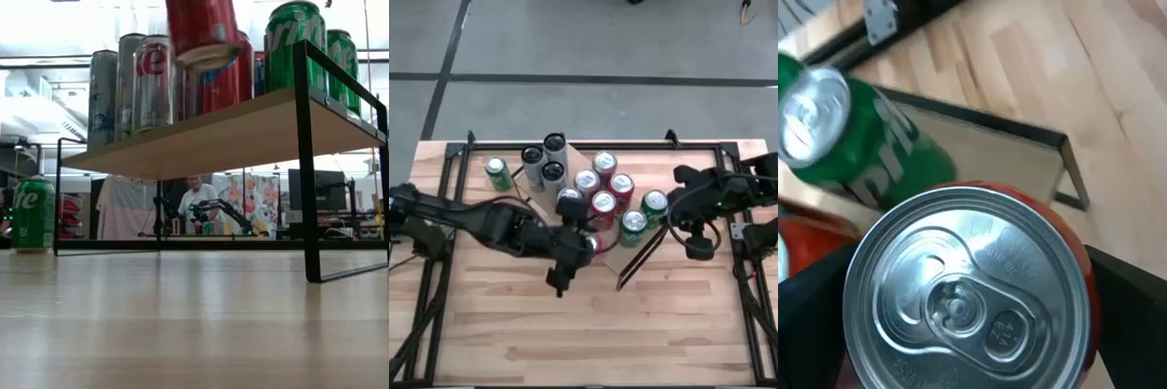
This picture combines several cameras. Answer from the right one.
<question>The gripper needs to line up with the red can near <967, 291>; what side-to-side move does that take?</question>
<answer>left: 0.003 m</answer>
